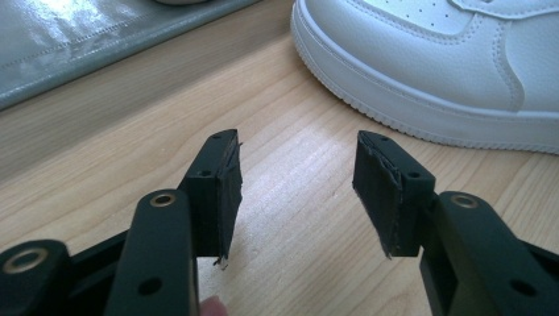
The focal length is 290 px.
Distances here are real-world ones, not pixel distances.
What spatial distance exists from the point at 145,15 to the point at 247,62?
0.082 metres

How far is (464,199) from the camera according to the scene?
7.4cm

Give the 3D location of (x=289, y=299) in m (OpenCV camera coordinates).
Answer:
(0.004, 0.060, 0.120)

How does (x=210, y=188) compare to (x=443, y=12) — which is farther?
(x=443, y=12)

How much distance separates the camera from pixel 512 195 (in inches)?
6.26

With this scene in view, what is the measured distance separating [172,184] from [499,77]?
172 mm

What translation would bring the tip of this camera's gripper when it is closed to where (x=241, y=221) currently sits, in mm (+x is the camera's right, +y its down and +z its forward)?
(-23, 35, 28)

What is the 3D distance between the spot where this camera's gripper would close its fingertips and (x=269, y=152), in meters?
0.051

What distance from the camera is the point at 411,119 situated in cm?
16.4

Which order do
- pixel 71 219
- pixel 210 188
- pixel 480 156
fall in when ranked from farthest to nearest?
pixel 480 156 > pixel 71 219 > pixel 210 188

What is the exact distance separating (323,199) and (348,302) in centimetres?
4.8

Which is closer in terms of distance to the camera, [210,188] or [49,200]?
[210,188]

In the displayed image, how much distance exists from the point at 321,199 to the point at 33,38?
202mm

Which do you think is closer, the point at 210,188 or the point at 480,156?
the point at 210,188

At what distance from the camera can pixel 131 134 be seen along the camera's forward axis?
0.504 ft

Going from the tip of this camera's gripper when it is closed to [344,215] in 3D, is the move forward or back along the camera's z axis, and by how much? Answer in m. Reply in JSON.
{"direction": "forward", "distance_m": 0.035}

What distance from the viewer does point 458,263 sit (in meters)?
0.060

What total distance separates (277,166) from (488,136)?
12.3cm

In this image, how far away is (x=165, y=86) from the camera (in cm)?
17.4

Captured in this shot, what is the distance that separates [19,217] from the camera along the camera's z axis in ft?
0.412

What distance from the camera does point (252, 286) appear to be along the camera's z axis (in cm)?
12.1

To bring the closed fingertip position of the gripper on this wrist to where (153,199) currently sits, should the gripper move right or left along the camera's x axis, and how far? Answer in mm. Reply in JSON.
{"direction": "left", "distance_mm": 37}

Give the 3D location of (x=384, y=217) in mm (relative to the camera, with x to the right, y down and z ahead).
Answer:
(32, 19, 89)

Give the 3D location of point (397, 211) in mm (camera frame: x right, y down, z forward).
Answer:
(33, 15, 81)

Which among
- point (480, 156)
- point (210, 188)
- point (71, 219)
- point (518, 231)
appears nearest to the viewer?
point (210, 188)

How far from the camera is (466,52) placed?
14.0 cm

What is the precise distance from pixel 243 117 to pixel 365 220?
8.8 centimetres
